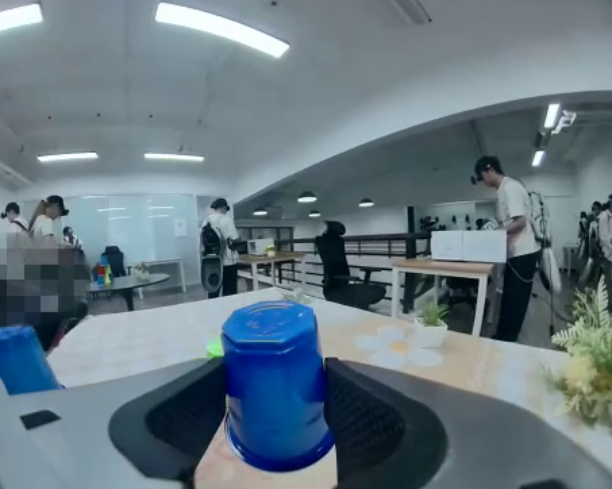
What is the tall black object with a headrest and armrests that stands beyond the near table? An office chair.
Which lies at the greater depth: pixel (110, 120) or pixel (192, 399)? pixel (110, 120)
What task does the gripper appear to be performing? Grasping a cup.
Measure how much further back pixel (123, 153) is relative to the upside-down blue cup at (274, 380). Give it in cm. 336 centimetres
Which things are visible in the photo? Blue cups, potted plants, tables, office chairs, a white box and several people are visible.
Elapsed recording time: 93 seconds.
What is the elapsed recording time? 93 seconds.
